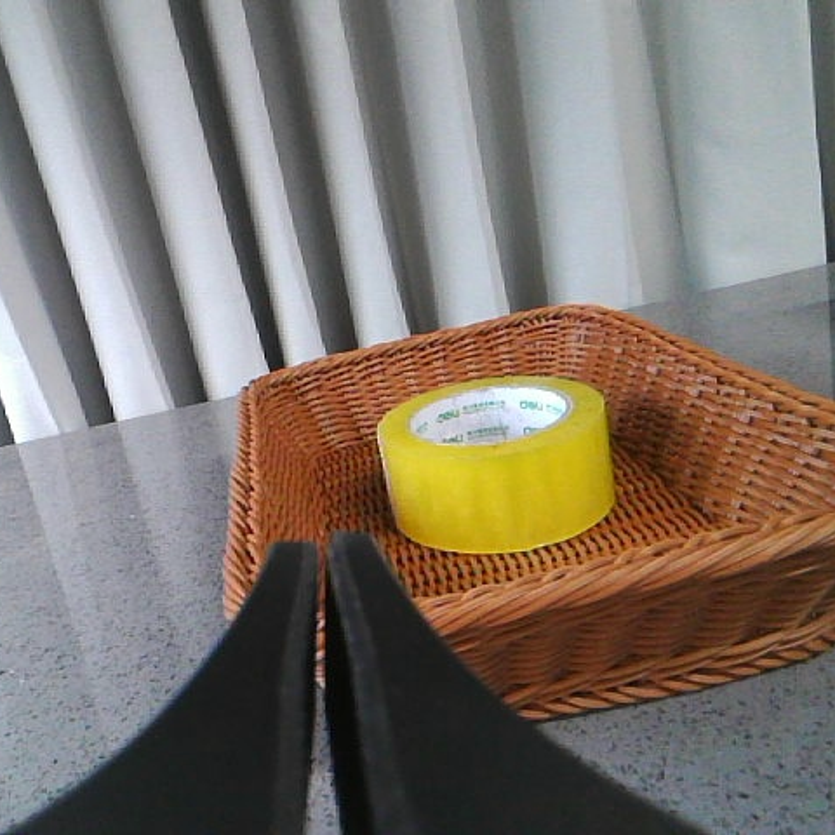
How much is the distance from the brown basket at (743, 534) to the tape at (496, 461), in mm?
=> 127 millimetres
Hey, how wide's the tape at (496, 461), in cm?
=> 11 centimetres
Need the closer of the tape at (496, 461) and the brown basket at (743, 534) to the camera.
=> The brown basket
